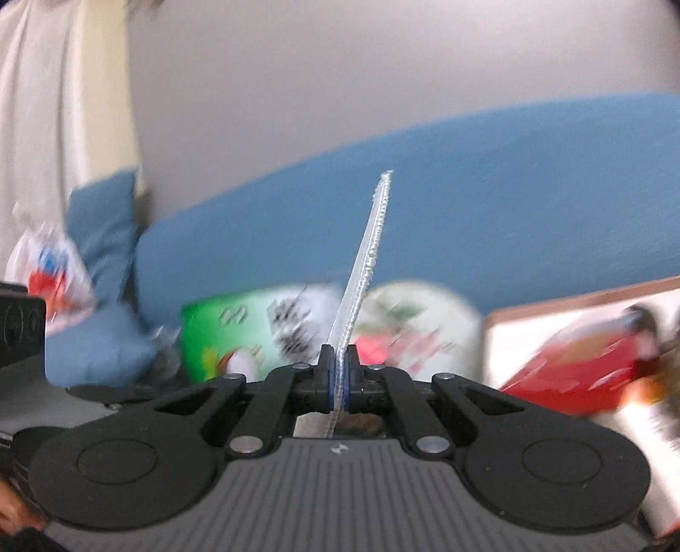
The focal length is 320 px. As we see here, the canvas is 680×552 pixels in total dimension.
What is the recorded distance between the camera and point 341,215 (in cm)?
37.4

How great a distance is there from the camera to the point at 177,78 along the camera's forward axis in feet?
1.677

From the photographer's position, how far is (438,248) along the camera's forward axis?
0.325 m

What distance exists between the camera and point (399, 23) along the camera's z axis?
336mm

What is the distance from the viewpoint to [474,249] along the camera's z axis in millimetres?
308

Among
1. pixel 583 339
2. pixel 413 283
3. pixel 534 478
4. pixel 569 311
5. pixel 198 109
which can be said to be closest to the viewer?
pixel 534 478

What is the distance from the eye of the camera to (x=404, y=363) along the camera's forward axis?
353 mm

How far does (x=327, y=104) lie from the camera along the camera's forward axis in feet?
1.373

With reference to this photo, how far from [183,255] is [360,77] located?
412mm

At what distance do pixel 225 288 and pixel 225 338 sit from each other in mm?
76

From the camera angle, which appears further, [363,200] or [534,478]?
[363,200]

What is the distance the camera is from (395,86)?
373 mm

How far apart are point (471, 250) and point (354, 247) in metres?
0.134

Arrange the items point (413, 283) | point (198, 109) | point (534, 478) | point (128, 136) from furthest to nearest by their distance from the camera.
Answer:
point (128, 136), point (198, 109), point (413, 283), point (534, 478)

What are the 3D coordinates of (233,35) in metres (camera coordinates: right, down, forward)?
(-0.211, -0.468, 0.437)

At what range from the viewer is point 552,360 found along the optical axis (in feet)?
0.652

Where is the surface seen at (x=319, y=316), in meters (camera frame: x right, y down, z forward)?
(-0.030, 0.041, 0.383)

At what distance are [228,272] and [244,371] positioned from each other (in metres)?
0.148

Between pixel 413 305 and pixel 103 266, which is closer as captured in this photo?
pixel 413 305

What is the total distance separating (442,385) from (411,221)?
275mm

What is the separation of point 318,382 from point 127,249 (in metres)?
0.697

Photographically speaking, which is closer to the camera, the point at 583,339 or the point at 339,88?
the point at 583,339

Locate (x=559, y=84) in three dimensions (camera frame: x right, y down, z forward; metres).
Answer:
(0.278, -0.257, 0.279)
